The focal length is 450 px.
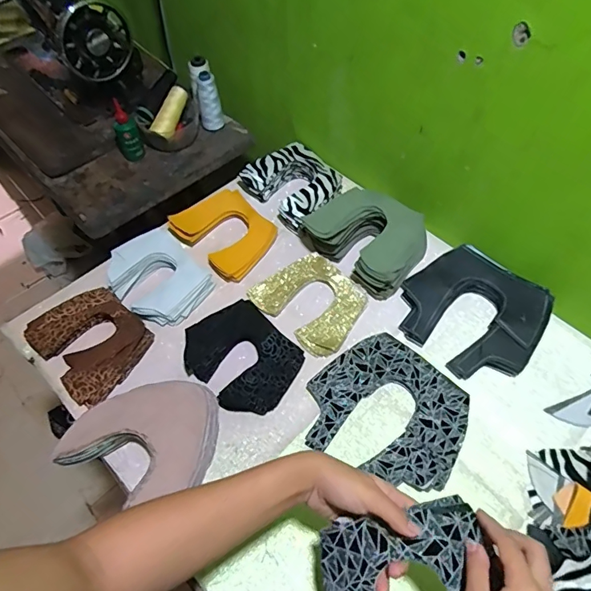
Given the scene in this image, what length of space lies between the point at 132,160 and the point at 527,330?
775 mm

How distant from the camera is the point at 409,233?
27.27 inches

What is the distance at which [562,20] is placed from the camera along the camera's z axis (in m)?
0.464

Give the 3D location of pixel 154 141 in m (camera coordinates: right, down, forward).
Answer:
(-0.282, -0.308, 0.901)

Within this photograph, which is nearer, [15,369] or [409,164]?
[409,164]

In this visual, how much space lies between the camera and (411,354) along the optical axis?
624 millimetres

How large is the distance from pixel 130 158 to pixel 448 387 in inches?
28.55

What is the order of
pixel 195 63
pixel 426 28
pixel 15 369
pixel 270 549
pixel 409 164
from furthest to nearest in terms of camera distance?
pixel 15 369 → pixel 195 63 → pixel 409 164 → pixel 426 28 → pixel 270 549

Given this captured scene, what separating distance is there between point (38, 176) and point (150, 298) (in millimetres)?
429

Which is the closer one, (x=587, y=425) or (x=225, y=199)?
(x=587, y=425)

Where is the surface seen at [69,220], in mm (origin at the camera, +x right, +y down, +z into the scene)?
(-806, -267, 1607)

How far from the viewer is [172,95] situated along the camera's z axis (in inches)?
35.58

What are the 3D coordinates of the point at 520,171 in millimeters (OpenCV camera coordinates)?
(297, -164, 595)

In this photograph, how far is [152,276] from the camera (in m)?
0.751

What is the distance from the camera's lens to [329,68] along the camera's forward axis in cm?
75.8

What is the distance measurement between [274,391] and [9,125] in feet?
3.085

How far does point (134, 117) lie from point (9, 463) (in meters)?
1.134

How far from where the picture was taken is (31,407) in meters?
1.414

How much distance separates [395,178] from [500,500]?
513 millimetres

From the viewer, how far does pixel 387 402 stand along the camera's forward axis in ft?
2.009

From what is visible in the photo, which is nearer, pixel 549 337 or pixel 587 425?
pixel 587 425

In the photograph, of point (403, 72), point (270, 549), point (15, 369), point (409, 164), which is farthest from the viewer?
point (15, 369)

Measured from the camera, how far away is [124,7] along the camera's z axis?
1.172 metres
